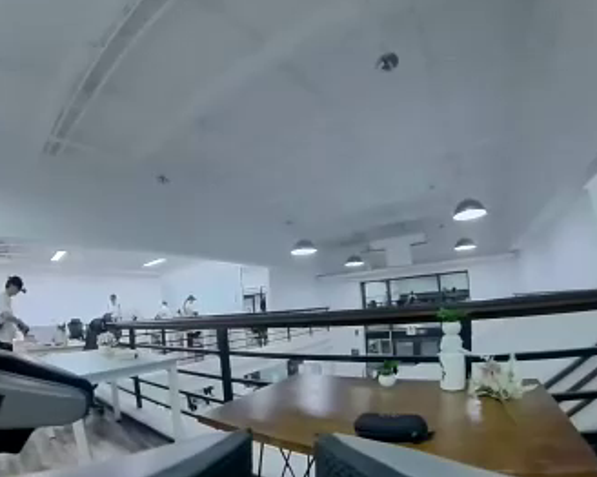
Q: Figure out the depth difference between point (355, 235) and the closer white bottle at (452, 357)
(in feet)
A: Roughly 18.1 ft.
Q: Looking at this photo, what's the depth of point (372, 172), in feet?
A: Roughly 14.1 ft.
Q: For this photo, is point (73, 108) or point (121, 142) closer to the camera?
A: Point (73, 108).
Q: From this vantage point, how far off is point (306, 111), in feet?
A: Roughly 10.7 ft.
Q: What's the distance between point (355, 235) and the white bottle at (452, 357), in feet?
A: Roughly 18.3 ft.
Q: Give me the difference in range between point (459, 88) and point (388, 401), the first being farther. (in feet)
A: Roughly 6.8 ft.
